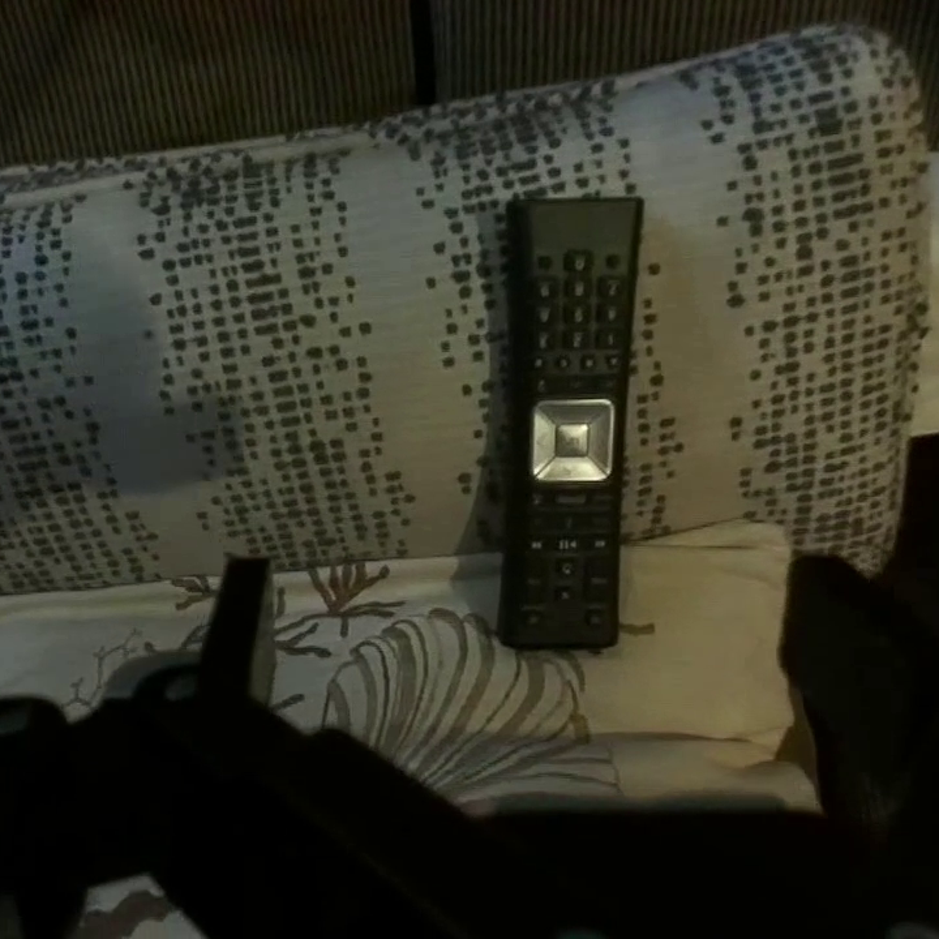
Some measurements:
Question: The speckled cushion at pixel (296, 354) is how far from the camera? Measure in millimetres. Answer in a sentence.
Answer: The z-distance from the camera to the speckled cushion at pixel (296, 354) is 399 mm.

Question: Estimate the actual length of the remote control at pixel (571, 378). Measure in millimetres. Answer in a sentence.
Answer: The maximum extent of the remote control at pixel (571, 378) is roughly 187 mm.

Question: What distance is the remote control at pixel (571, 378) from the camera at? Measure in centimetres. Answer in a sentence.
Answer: Along the camera's viewing axis, the remote control at pixel (571, 378) is 37.8 cm out.

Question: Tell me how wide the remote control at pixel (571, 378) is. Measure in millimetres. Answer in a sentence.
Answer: The true width of the remote control at pixel (571, 378) is 47 mm.

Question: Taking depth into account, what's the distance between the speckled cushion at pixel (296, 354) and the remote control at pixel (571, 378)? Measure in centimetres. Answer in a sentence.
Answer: The remote control at pixel (571, 378) lies at a distance from the speckled cushion at pixel (296, 354) of about 11.3 cm.

